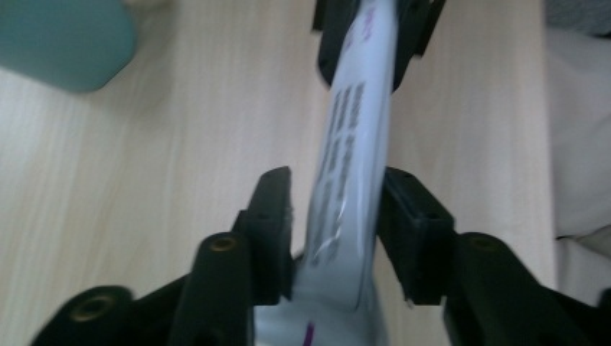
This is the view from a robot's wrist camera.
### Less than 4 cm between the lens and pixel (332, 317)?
Nope.

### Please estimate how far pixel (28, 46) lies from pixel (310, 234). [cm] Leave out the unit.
17.2

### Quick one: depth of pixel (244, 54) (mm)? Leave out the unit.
207

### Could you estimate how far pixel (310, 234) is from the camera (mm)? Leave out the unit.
85

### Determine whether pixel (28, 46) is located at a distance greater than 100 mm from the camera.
Yep.

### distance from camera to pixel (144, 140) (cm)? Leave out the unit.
20.0

